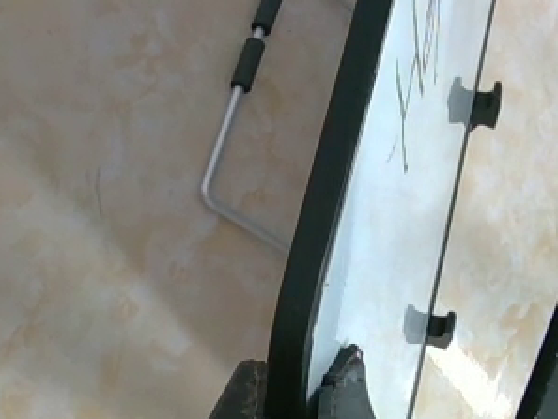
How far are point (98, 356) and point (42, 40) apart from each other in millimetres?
128

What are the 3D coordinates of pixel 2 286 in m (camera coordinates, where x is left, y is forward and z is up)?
(0.103, 0.273, -0.029)

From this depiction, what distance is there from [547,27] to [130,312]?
0.432 meters

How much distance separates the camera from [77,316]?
0.291m

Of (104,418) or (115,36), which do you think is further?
(115,36)

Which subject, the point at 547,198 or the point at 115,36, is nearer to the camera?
the point at 115,36

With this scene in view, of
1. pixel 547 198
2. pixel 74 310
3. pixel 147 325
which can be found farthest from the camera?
pixel 547 198

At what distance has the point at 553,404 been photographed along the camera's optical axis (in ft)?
1.676

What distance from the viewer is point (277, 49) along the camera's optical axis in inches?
15.18

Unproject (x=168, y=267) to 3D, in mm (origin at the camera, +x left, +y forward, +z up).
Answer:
(48, 322, -26)

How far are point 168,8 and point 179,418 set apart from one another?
0.184 m

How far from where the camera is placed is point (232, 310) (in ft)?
1.119

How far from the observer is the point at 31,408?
27.2 centimetres

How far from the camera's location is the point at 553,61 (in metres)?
0.583

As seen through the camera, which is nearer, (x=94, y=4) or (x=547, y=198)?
(x=94, y=4)

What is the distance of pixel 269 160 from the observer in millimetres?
371

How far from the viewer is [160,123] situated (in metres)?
0.331

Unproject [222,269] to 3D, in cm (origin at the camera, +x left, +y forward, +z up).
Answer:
(2.6, 34.2, -2.8)

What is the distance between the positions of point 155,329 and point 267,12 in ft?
0.565

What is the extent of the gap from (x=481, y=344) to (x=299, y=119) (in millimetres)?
198

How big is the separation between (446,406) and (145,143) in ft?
0.804

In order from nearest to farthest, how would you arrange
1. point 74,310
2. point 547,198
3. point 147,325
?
point 74,310 < point 147,325 < point 547,198

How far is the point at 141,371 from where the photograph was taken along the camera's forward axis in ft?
1.001
